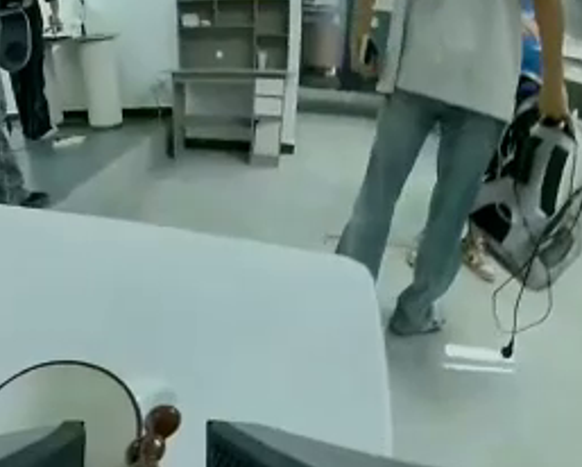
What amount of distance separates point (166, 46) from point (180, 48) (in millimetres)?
125

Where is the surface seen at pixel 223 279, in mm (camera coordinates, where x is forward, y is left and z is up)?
(363, 71, -50)

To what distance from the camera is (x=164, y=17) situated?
2495 millimetres

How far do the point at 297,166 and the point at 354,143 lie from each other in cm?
108.8

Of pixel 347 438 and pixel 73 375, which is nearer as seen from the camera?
pixel 73 375

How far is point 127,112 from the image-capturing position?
2836mm

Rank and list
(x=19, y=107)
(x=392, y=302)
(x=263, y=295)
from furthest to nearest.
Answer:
(x=19, y=107), (x=392, y=302), (x=263, y=295)

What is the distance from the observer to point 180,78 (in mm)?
2441

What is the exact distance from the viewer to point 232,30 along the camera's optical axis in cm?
258.5

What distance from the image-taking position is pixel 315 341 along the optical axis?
0.311 metres

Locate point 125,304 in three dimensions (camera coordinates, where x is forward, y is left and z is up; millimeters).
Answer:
(302, 158, -71)

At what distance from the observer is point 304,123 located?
4.293 m

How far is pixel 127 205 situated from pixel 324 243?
46.09 inches

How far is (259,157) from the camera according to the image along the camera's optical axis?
2.805m

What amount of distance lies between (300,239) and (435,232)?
0.865m

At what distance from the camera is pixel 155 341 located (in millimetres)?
272

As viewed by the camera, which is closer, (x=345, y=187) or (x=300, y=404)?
(x=300, y=404)
